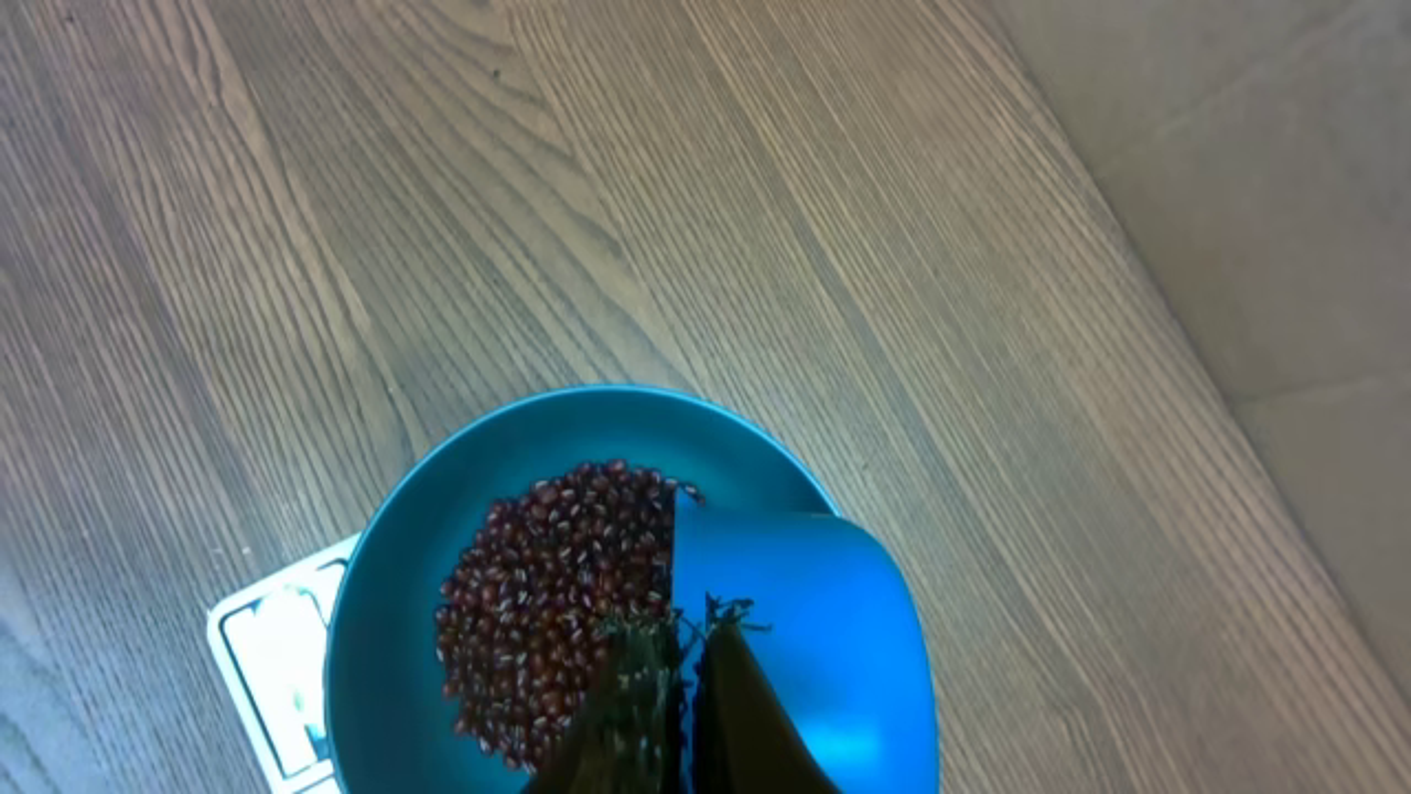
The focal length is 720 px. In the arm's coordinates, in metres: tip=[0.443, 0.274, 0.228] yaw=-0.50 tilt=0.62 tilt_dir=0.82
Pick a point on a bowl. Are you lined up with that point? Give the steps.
Bowl: at (658, 428)
Where the gripper would land if lowered vertically: (617, 565)
Gap right in the image ≈ 0.011 m
Gap up in the image ≈ 0.049 m
Image right, in the arm's axes = (cos(yaw), sin(yaw)) = (cos(-0.50), sin(-0.50)) = (0.878, -0.479)
Image up, in the arm's axes = (-sin(yaw), cos(yaw)) = (0.479, 0.878)
Move = gap right × image right + gap up × image up = 0.011 × (0.878, -0.479) + 0.049 × (0.479, 0.878) = (0.033, 0.038) m
New position = tip + move = (0.443, 0.274) + (0.033, 0.038) = (0.476, 0.312) m
Length of the move = √(0.033² + 0.038²) = 0.050 m
Lined up (within 0.02 m)? 0.050 ≥ 0.02, so no
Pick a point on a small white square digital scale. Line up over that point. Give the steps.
Small white square digital scale: at (267, 627)
Where the gripper would land if lowered vertically: (617, 565)
Gap right in the image ≈ -0.135 m
Gap up in the image ≈ -0.027 m
Image right, in the arm's axes = (cos(yaw), sin(yaw)) = (cos(-0.50), sin(-0.50)) = (0.878, -0.479)
Image up, in the arm's axes = (-sin(yaw), cos(yaw)) = (0.479, 0.878)
Move = gap right × image right + gap up × image up = -0.135 × (0.878, -0.479) + (-0.027) × (0.479, 0.878) = (-0.131, 0.041) m
New position = tip + move = (0.443, 0.274) + (-0.131, 0.041) = (0.312, 0.315) m
Length of the move = √((-0.131)² + 0.041²) = 0.137 m
Lined up before moving (within 0.02 m)? 0.137 ≥ 0.02, so no
